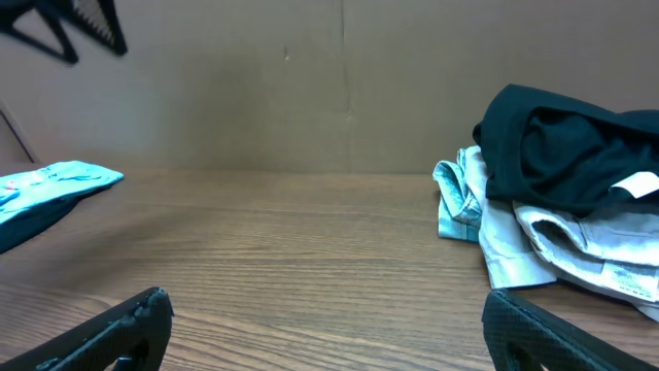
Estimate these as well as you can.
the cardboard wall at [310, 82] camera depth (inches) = 22.9
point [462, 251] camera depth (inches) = 16.0
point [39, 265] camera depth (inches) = 17.7
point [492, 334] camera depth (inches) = 3.6
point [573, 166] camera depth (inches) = 12.8
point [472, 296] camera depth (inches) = 13.4
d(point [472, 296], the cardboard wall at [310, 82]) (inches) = 16.5
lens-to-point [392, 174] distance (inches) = 24.7
